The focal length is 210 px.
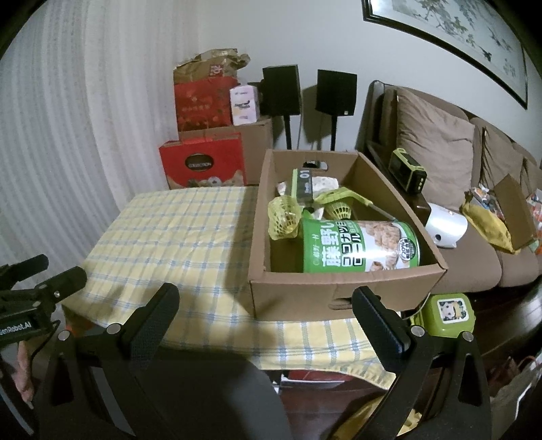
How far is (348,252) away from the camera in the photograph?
20.1 centimetres

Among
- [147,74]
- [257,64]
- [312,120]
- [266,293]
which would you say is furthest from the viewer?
[312,120]

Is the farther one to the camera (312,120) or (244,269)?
(312,120)

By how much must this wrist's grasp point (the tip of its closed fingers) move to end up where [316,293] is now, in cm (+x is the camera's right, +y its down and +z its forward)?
(4.9, 3.0, 6.3)

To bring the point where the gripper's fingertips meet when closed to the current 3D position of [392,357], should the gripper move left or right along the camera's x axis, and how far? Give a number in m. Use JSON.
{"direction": "right", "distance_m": 0.047}

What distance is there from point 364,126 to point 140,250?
1181 millimetres

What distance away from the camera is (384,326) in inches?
2.62

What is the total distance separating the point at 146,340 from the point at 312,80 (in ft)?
3.83

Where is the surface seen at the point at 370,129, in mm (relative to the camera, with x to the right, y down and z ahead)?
(564, -512, 930)

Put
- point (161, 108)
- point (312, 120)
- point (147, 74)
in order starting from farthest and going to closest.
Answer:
point (312, 120), point (161, 108), point (147, 74)

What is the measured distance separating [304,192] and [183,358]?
33.6 centimetres

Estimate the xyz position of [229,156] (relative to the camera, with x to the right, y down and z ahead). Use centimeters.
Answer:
(-12.9, -24.7, 71.2)

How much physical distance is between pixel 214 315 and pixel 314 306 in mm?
128

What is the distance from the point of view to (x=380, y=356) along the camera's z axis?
0.07m

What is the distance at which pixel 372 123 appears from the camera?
90.2 centimetres

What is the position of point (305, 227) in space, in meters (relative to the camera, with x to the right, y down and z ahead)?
(0.043, 0.003, 0.221)

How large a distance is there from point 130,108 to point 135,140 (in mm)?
106

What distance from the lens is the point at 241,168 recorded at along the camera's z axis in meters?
0.74

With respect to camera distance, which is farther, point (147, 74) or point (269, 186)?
point (147, 74)

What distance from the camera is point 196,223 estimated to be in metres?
0.41

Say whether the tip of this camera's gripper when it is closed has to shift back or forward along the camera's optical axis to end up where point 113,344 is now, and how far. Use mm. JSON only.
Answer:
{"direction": "back", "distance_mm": 79}

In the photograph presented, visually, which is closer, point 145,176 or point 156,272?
point 156,272

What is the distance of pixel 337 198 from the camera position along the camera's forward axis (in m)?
0.34

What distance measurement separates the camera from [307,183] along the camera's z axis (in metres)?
0.40

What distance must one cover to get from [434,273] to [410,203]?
1.217 ft

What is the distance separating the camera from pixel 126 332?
58mm

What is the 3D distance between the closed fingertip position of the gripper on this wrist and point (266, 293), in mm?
72
